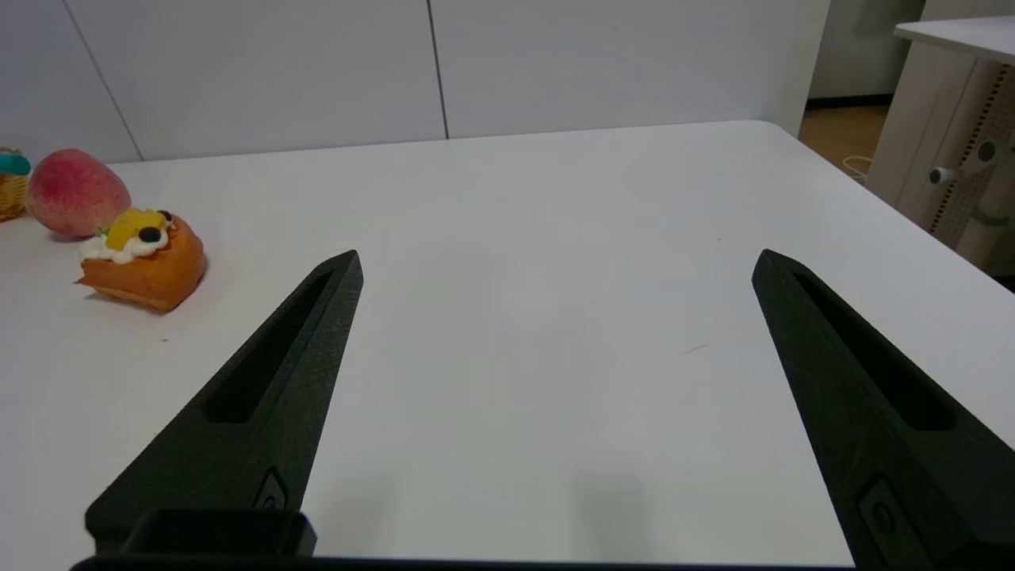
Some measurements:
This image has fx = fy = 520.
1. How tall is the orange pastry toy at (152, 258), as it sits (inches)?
2.1
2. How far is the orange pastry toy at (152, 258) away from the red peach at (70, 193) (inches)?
6.9
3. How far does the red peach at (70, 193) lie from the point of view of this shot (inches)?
17.6
